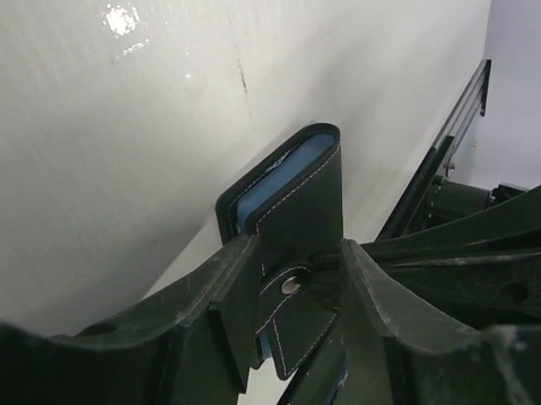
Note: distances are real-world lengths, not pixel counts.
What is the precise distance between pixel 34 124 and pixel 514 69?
2.241 ft

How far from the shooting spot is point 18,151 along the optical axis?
0.10 meters

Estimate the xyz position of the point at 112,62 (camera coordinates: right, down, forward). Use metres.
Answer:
(-0.039, -0.035, 0.114)

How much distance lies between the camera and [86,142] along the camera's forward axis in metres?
0.11

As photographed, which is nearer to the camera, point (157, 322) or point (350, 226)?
point (157, 322)

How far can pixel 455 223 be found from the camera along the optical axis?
0.18 m

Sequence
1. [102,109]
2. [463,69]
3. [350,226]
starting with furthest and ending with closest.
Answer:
1. [463,69]
2. [350,226]
3. [102,109]

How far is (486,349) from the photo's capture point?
0.03 metres

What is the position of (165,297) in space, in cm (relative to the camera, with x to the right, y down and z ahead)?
(-2.1, 1.9, 9.3)

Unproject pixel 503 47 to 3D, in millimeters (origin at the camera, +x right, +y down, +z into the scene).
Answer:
(337, -224, 605)

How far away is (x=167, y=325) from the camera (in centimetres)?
7.5

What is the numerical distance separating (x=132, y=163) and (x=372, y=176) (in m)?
0.21

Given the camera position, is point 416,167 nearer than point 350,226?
No

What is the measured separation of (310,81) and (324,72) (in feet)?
0.05

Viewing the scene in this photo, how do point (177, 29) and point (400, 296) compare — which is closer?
point (400, 296)

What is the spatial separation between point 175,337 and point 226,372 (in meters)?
0.04

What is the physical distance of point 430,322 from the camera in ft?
0.24

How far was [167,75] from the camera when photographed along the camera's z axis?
0.13 m

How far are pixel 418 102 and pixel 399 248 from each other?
0.22 metres

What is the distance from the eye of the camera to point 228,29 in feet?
0.48

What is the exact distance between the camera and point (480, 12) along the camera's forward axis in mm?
498

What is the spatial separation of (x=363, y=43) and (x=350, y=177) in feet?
0.26

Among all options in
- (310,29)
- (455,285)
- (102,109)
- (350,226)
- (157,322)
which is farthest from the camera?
(350,226)
